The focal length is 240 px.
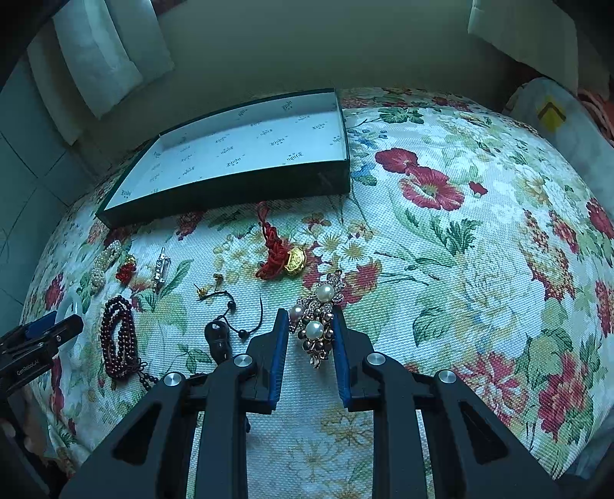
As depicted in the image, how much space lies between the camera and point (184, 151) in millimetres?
316

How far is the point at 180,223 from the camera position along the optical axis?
0.215 meters

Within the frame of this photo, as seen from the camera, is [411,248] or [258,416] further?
[411,248]

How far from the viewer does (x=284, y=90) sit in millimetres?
478

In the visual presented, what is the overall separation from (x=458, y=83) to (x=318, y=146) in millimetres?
547

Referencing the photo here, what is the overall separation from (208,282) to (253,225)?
0.060m

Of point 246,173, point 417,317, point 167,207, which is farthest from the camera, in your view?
point 167,207

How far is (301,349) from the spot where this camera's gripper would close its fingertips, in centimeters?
1.9

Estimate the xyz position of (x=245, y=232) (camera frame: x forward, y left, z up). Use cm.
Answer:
(19.1, 5.3, 2.1)

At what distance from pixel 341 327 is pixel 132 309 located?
18.9 cm

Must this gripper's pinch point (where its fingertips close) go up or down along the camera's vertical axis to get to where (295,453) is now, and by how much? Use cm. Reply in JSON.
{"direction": "down", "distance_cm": 7.1}

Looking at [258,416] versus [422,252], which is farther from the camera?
[422,252]

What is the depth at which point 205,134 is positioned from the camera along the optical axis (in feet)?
1.101

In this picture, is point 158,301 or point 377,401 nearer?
point 377,401

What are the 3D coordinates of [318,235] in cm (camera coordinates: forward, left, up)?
(17.7, -0.6, 1.7)

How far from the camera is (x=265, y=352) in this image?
0.083 m

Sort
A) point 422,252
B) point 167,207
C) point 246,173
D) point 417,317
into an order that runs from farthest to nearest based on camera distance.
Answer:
point 167,207 > point 246,173 > point 422,252 > point 417,317

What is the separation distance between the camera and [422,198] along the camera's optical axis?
0.182m

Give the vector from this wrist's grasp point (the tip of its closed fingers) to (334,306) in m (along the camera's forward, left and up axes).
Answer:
(-0.002, -0.012, 0.009)

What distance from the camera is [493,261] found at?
138 mm

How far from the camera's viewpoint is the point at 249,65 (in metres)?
0.416

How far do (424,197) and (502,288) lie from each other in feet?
0.333

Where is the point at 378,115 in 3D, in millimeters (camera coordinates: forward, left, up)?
(282, -98, 202)

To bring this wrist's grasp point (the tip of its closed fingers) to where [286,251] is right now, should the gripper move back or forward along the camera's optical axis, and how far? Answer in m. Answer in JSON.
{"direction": "forward", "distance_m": 0.036}

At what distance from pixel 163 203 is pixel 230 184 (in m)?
0.086

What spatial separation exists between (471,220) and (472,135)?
17.6cm

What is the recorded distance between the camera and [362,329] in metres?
0.133
